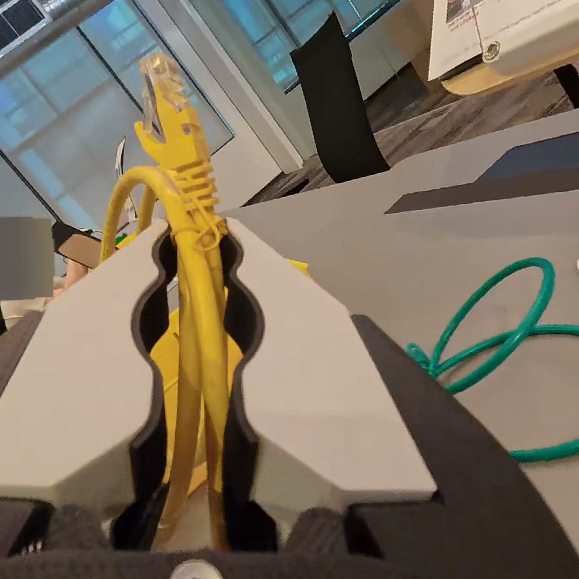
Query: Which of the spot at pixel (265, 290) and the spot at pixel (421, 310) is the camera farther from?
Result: the spot at pixel (421, 310)
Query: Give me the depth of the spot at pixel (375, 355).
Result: 9.0 cm
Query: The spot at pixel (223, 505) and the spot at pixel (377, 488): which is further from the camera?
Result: the spot at pixel (223, 505)
